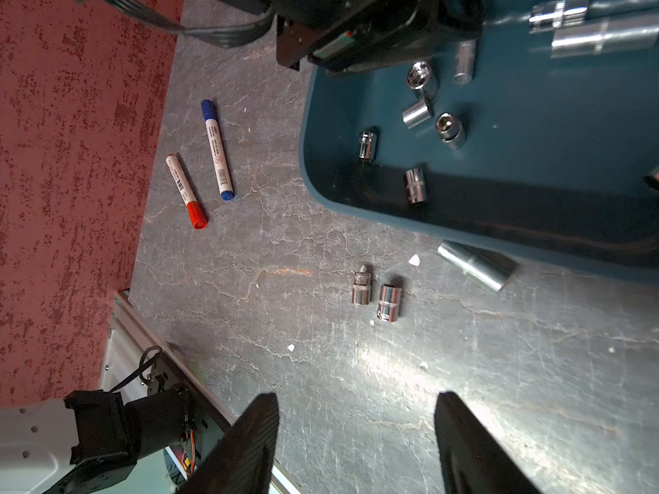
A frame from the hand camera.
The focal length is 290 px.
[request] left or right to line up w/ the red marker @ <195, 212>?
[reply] From what I can see, left.
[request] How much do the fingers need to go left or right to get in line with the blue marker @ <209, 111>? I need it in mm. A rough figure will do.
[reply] Should be 198 mm to the left.
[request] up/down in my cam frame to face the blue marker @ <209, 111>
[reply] Camera frame says up.
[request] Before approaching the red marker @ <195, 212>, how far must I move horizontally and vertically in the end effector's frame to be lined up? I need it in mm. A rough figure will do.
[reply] Move the gripper 219 mm to the left and 46 mm down.
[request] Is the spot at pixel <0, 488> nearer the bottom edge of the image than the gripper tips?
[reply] Yes.
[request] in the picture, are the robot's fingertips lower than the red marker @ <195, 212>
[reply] Yes.
